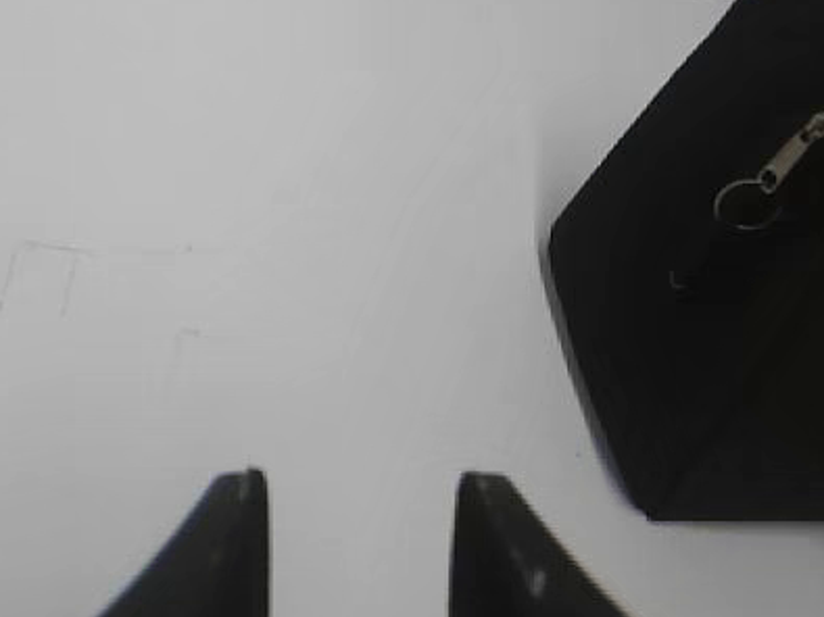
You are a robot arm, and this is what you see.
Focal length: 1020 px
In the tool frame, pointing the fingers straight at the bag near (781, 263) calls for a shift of 12.6 centimetres right and 3.2 centimetres down.
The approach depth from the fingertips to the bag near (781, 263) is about 18.9 centimetres.
